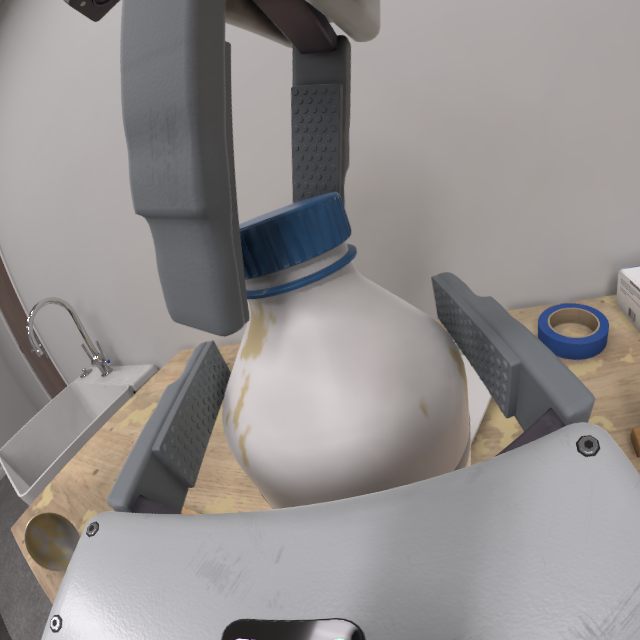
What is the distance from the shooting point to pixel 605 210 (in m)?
0.34

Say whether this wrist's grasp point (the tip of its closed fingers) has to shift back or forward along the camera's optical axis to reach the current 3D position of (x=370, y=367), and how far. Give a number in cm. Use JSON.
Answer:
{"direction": "back", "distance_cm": 4.9}

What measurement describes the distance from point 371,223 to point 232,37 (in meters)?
0.43

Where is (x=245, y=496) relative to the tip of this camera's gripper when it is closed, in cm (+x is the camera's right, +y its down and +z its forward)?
(-8.9, 20.1, 17.9)

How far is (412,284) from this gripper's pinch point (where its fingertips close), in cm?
41.7

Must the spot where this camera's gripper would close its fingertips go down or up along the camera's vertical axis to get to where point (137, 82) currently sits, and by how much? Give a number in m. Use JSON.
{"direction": "up", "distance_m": 0.054}

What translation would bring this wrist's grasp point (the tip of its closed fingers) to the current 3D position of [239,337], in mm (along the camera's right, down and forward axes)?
(-190, 36, 581)

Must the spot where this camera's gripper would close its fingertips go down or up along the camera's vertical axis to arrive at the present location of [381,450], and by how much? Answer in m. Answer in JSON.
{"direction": "down", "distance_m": 0.035}

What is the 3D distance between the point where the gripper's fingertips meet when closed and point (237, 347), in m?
0.60

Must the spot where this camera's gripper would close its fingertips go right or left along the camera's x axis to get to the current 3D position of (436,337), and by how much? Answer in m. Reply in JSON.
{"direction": "right", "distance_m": 0.042}

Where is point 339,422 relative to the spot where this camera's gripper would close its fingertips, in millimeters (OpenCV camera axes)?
(4, 26, -54)

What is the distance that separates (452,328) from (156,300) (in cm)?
81.2

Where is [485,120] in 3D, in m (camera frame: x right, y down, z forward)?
(0.240, -0.290, 0.356)

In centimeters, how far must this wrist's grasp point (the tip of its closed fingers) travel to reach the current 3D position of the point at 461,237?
40.7

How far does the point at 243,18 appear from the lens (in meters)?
0.07

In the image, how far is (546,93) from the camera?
0.30m

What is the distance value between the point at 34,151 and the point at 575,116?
1.43 meters

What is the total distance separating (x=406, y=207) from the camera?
18.38 inches

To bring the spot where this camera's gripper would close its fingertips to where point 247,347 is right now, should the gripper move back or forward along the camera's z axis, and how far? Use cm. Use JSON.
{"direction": "back", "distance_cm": 3.1}

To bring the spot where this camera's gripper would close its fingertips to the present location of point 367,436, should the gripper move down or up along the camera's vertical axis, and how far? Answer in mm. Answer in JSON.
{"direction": "down", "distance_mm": 30}
